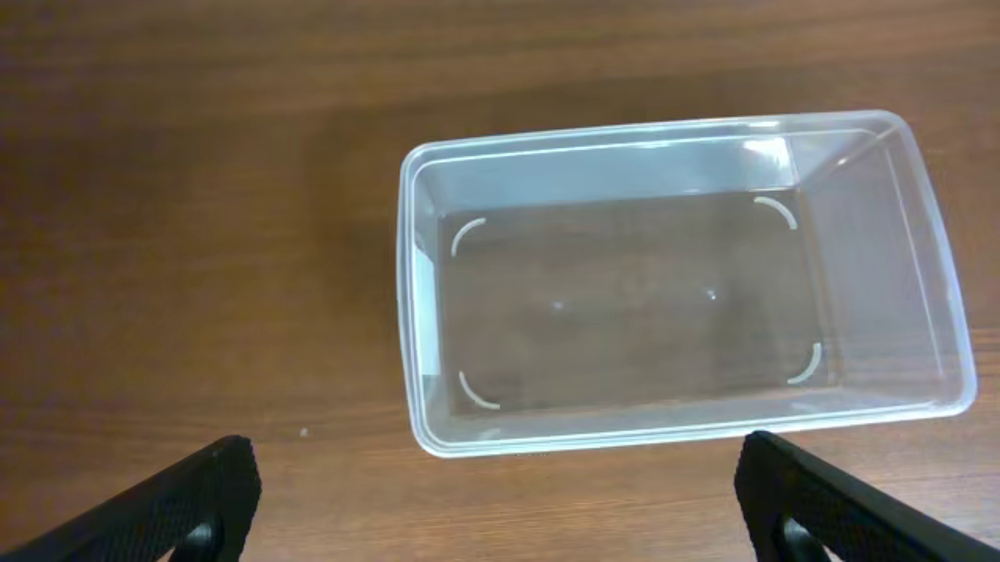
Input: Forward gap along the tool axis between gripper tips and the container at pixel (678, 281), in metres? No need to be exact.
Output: Estimated 0.28 metres.
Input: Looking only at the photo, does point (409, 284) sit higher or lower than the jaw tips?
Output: Point (409, 284) is higher in the photo.
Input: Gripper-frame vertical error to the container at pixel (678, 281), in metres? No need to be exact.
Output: It's 0.10 metres down.
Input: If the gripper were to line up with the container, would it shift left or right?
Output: Easy: right.
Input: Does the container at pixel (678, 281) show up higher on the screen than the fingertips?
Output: Yes.
